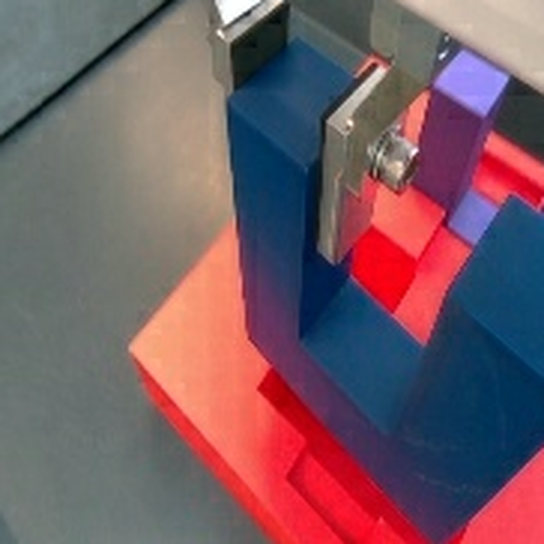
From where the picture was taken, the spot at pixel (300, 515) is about 20.5 centimeters away.
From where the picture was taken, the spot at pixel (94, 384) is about 29.2 centimeters away.
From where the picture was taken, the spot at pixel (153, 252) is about 33.4 centimeters away.
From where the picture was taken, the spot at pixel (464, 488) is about 13.7 centimeters away.
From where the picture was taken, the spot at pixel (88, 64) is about 41.9 centimeters away.
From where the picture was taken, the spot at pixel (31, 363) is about 29.8 centimeters away.
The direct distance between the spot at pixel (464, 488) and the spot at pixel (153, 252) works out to 25.0 centimeters.
